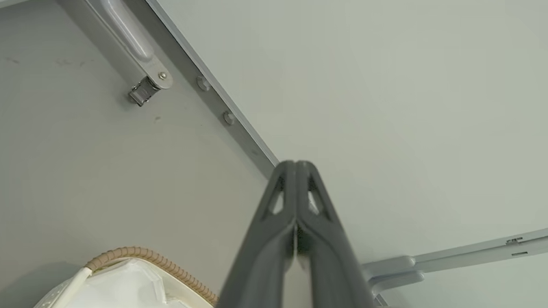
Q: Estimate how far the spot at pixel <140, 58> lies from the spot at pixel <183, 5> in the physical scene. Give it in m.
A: Approximately 0.146 m.
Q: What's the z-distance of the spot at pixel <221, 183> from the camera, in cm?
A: It's roughly 73.6 cm from the lens.
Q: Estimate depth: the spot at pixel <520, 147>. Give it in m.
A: 0.622 m or so.
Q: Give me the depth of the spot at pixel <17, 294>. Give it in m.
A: Roughly 0.396 m from the viewpoint.
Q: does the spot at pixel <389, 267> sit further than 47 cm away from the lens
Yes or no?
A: Yes.
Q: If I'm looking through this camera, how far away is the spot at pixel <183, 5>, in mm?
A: I'd say 637 mm.
